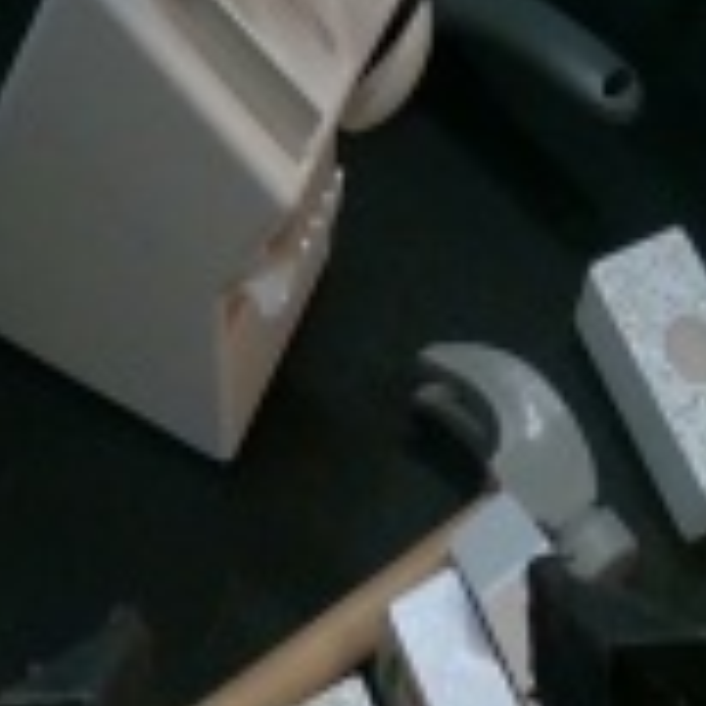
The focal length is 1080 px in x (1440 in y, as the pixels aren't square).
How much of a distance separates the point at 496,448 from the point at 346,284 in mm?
81

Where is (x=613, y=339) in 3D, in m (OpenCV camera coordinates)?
(0.081, -0.003, 0.341)

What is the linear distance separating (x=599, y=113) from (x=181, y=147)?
0.154 metres

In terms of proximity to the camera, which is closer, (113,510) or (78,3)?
(78,3)

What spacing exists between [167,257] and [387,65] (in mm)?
68

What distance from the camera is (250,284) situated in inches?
11.06

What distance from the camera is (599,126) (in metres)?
0.399

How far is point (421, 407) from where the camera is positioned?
337 millimetres

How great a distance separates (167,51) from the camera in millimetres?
249

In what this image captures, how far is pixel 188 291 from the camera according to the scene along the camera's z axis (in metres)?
0.291

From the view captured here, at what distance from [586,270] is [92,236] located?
6.62 inches

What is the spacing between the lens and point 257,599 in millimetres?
315

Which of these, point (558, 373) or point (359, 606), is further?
point (558, 373)

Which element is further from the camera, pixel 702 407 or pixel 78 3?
pixel 702 407

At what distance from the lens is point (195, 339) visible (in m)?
0.300

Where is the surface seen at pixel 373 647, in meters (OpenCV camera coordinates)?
(0.006, 0.062, 0.296)

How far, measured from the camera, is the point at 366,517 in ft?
1.076

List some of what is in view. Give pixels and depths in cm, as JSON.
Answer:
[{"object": "hammer", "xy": [476, 448], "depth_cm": 32.6}, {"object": "white knife block", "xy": [195, 106], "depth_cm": 25.2}]
